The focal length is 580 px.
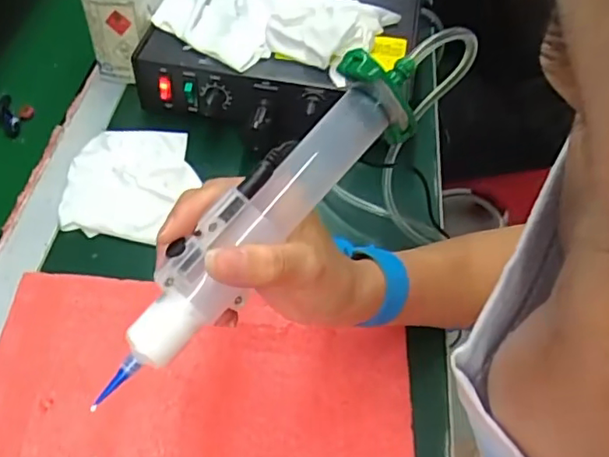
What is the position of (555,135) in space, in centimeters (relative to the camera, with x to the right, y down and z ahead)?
(38.4, -14.4, 93.0)

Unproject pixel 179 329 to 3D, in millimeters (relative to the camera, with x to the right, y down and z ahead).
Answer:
(-55, 44, 252)

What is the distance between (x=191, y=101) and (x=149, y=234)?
13.3cm

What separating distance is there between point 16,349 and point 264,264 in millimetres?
218

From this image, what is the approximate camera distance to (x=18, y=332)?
0.373m

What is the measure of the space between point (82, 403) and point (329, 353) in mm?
157

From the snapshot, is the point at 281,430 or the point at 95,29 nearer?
the point at 281,430

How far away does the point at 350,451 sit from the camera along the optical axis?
1.144 ft

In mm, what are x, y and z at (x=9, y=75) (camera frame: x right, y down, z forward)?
(-299, -156, 568)

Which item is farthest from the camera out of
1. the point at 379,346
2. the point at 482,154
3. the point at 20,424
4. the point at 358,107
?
the point at 482,154

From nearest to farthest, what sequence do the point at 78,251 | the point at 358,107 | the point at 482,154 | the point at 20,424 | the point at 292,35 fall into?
the point at 358,107 → the point at 20,424 → the point at 78,251 → the point at 292,35 → the point at 482,154

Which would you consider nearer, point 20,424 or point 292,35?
point 20,424

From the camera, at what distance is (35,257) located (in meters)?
0.427

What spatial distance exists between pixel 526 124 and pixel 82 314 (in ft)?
2.472

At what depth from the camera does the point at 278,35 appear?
478mm

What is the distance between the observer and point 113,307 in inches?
15.42

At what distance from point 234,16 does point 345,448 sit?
369mm

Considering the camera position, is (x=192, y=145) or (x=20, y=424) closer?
(x=20, y=424)

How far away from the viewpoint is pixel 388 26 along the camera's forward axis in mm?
524

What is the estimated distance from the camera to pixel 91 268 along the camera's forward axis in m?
0.427

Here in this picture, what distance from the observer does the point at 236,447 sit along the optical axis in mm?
341

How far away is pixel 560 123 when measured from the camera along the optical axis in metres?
0.896

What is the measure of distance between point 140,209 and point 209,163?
9.9 centimetres
